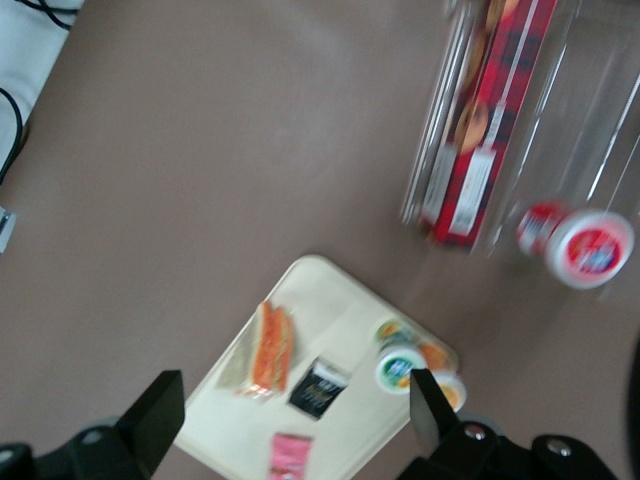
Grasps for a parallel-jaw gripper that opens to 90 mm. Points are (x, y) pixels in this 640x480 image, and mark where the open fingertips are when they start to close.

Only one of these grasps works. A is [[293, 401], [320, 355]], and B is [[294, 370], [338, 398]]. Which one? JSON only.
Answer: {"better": "A", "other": "blocked"}

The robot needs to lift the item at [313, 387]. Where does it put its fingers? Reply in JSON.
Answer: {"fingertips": [[287, 380], [350, 388]]}

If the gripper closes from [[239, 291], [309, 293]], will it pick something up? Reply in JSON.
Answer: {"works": false, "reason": "misses"}

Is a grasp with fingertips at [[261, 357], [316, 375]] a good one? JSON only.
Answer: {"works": false, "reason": "finger_hits_object"}

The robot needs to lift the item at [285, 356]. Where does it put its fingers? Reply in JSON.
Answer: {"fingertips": [[242, 372], [293, 375]]}

